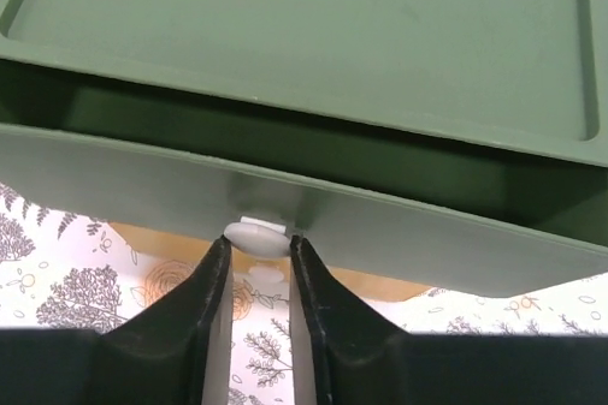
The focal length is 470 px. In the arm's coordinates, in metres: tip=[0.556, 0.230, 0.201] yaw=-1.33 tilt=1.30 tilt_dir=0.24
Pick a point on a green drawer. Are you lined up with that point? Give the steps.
Green drawer: at (391, 78)
Where the gripper would land if it went straight down: (263, 249)
Gap right in the picture ~ 0.035 m
Gap up in the picture ~ 0.038 m
Picture right, in the arm's axes = (cos(yaw), sin(yaw)) = (cos(-1.33), sin(-1.33)) = (0.238, -0.971)
Picture up, in the arm's axes = (-sin(yaw), cos(yaw)) = (0.971, 0.238)
Move = gap right * picture right + gap up * picture up = 0.035 * (0.238, -0.971) + 0.038 * (0.971, 0.238) = (0.045, -0.025) m
Target = tip + move = (0.556, 0.230) + (0.045, -0.025) = (0.601, 0.205) m
Distance to move = sqrt(0.045**2 + (-0.025)**2) = 0.051 m
Lined up (within 0.02 m)? 0.051 >= 0.02, so no
